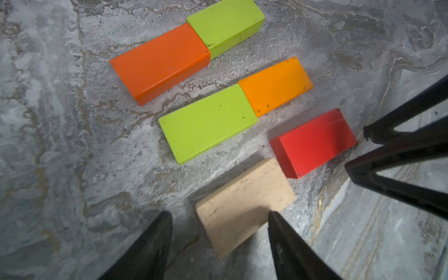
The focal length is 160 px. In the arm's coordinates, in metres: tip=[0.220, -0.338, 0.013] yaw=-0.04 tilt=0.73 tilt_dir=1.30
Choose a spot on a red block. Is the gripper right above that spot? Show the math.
Red block: at (313, 142)
Going straight down, the gripper lands at: (220, 220)
Offset right in the image ≈ 0.062 m
Offset up in the image ≈ 0.045 m
Image right, in the arm's axes = (cos(yaw), sin(yaw)) = (cos(-0.04), sin(-0.04)) = (0.999, -0.040)
Image up, in the arm's axes = (-sin(yaw), cos(yaw)) = (0.040, 0.999)
Move = offset right × image right + offset up × image up = 0.062 × (0.999, -0.040) + 0.045 × (0.040, 0.999) = (0.064, 0.042) m
Goal = tip + move = (0.220, -0.338) + (0.064, 0.042) = (0.284, -0.296) m
Distance to move = √(0.064² + 0.042²) = 0.077 m
Lined up (within 0.02 m)? 0.077 ≥ 0.02, so no
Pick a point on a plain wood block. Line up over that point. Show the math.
Plain wood block: at (244, 205)
Going straight down, the gripper lands at: (220, 220)
Offset right in the image ≈ 0.012 m
Offset up in the image ≈ 0.008 m
Image right, in the arm's axes = (cos(yaw), sin(yaw)) = (cos(-0.04), sin(-0.04)) = (0.999, -0.040)
Image up, in the arm's axes = (-sin(yaw), cos(yaw)) = (0.040, 0.999)
Move = offset right × image right + offset up × image up = 0.012 × (0.999, -0.040) + 0.008 × (0.040, 0.999) = (0.012, 0.008) m
Goal = tip + move = (0.220, -0.338) + (0.012, 0.008) = (0.232, -0.330) m
Distance to move = √(0.012² + 0.008²) = 0.014 m
Lined up before moving (within 0.02 m)? 0.014 < 0.02, so yes
